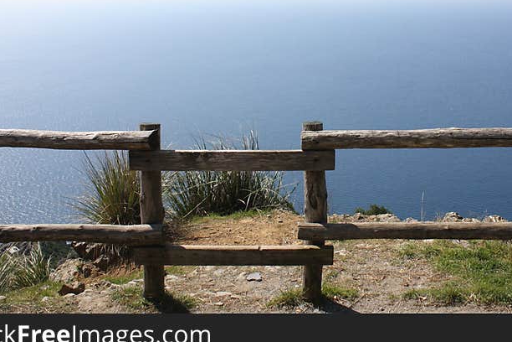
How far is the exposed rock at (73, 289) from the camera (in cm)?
591.0
